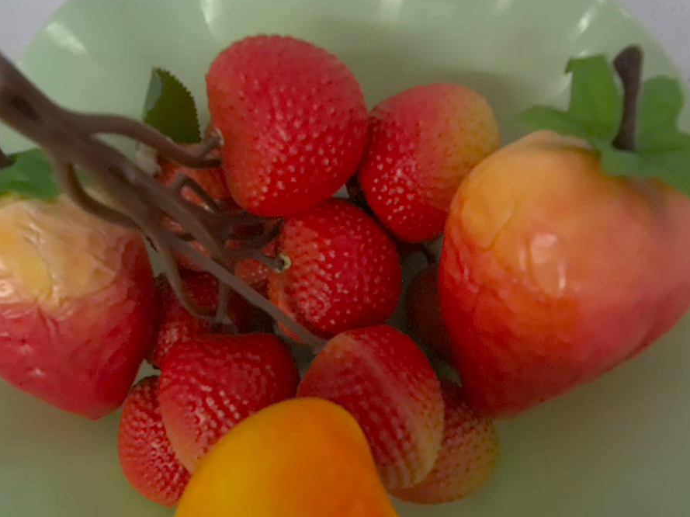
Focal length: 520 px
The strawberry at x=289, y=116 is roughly 34 mm across.
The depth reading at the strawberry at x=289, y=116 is 116 mm.
